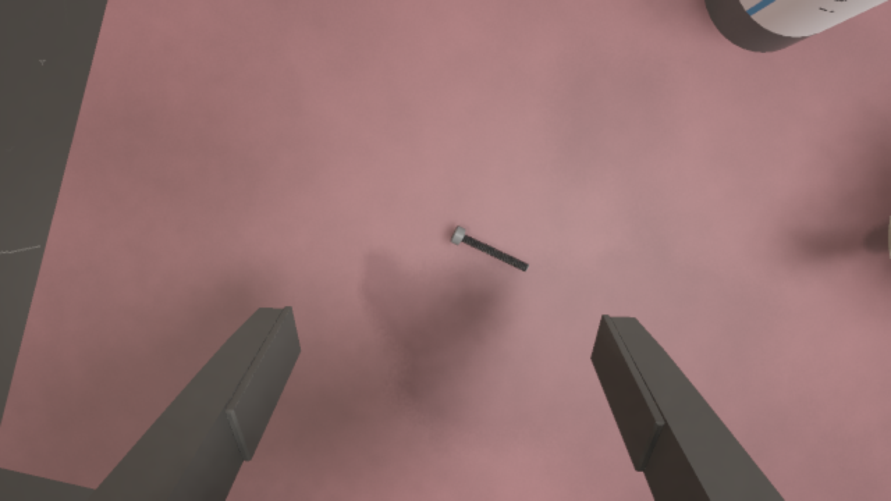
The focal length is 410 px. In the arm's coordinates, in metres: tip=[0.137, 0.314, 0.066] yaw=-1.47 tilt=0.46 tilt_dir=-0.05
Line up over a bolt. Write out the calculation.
Bolt: at (486, 248)
Going straight down, the gripper lands at: (436, 296)
Error right in the picture: about 0.019 m
Error up in the picture: about 0.021 m
Picture right, in the arm's axes = (cos(yaw), sin(yaw)) = (cos(-1.47), sin(-1.47)) = (0.101, -0.995)
Picture up, in the arm's axes = (-sin(yaw), cos(yaw)) = (0.995, 0.101)
Move = error right * picture right + error up * picture up = 0.019 * (0.101, -0.995) + 0.021 * (0.995, 0.101) = (0.023, -0.017) m
Goal = tip + move = (0.137, 0.314) + (0.023, -0.017) = (0.160, 0.297) m
Length of the move = sqrt(0.023^2 + (-0.017)^2) = 0.029 m
Lined up to begin with (within 0.02 m)? 0.029 >= 0.02, so no
